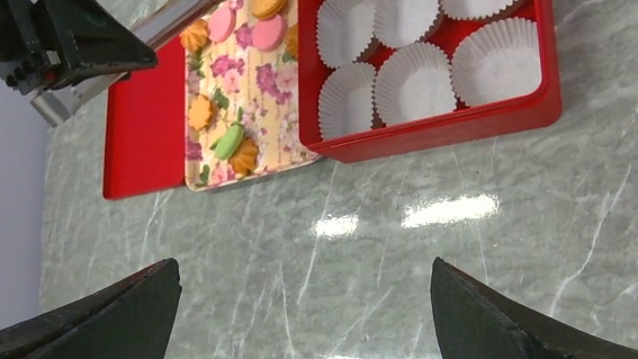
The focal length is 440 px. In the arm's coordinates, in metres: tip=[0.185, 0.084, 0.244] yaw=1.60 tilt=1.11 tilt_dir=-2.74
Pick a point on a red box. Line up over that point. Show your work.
Red box: at (536, 110)
Going straight down, the gripper lands at: (500, 268)
Error right in the image ≈ 0.039 m
Error up in the image ≈ 0.107 m
Image right, in the arm's axes = (cos(yaw), sin(yaw)) = (cos(1.60), sin(1.60)) = (-0.029, 1.000)
Image up, in the arm's axes = (-sin(yaw), cos(yaw)) = (-1.000, -0.029)
Move = error right × image right + error up × image up = 0.039 × (-0.029, 1.000) + 0.107 × (-1.000, -0.029) = (-0.108, 0.036) m
Target = tip + move = (0.185, 0.084) + (-0.108, 0.036) = (0.077, 0.120) m
Length of the move = √((-0.108)² + 0.036²) = 0.114 m
Lined up to begin with (within 0.02 m)? 0.114 ≥ 0.02, so no
